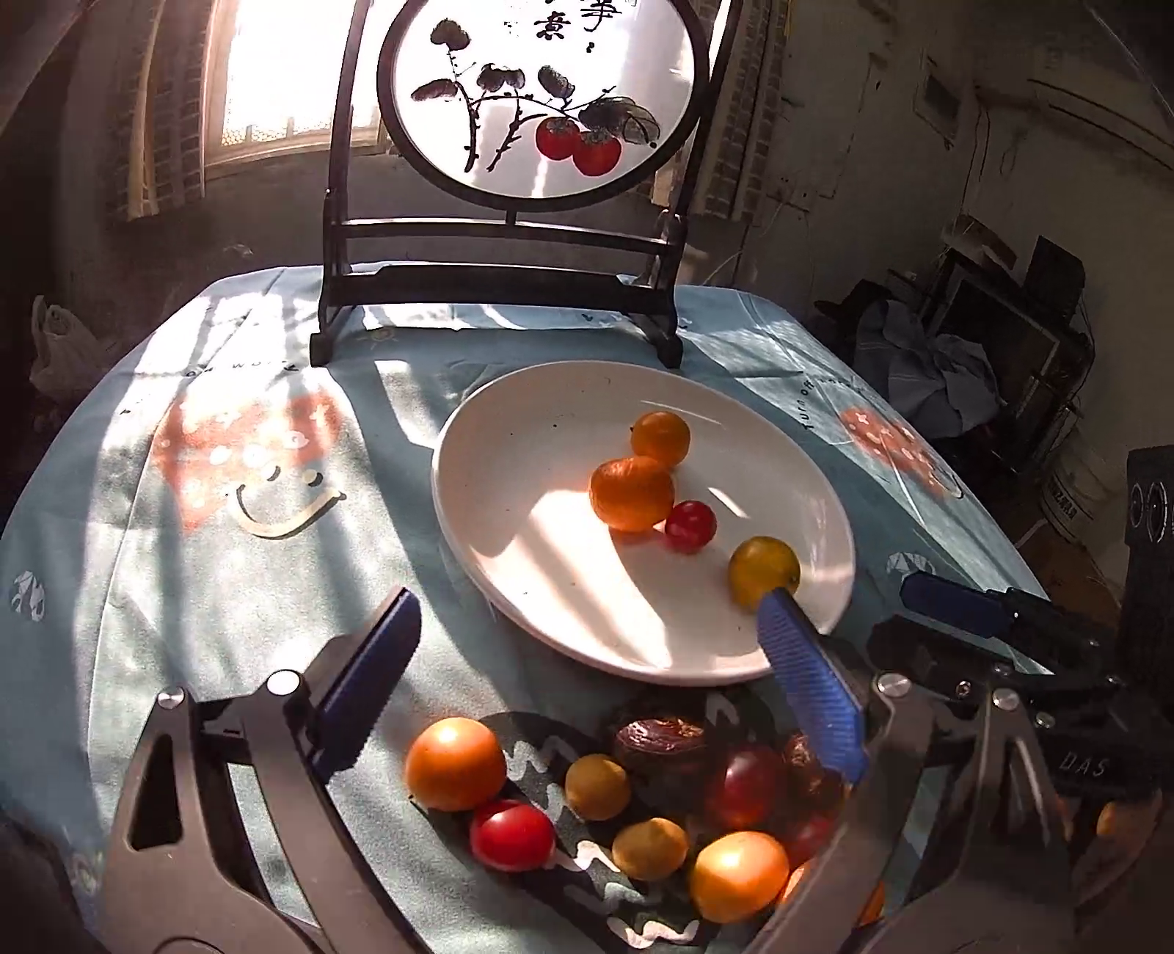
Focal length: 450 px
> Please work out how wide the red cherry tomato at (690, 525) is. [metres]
0.031 metres
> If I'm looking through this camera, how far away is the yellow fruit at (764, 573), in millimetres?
214 millimetres
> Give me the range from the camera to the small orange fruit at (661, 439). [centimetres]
28.6 centimetres
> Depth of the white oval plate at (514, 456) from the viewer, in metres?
0.284 metres
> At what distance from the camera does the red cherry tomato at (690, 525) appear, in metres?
0.238 metres
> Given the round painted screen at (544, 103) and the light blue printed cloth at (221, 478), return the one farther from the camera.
The round painted screen
